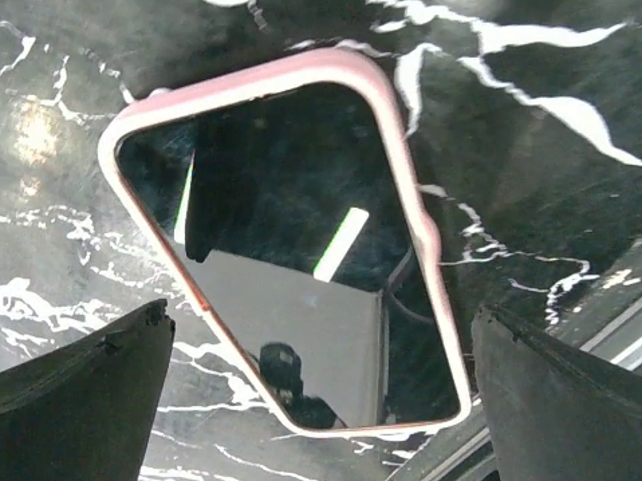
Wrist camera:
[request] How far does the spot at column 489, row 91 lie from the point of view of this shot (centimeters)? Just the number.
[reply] 12.4
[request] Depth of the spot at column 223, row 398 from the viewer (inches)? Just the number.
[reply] 8.9
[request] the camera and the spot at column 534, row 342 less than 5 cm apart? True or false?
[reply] False
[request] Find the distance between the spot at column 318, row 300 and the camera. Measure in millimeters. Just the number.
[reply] 166
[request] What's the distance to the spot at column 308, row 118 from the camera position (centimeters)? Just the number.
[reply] 12.1
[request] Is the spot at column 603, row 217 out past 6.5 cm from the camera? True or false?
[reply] True
